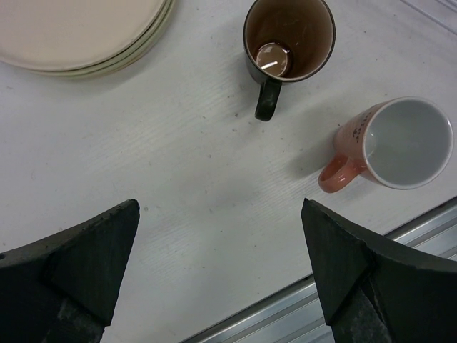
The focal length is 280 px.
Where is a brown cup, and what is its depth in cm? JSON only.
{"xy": [289, 35], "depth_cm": 25.3}
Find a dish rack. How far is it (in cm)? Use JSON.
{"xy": [441, 11], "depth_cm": 27.9}
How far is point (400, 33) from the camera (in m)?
0.281
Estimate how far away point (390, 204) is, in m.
0.296
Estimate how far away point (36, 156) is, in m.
0.282
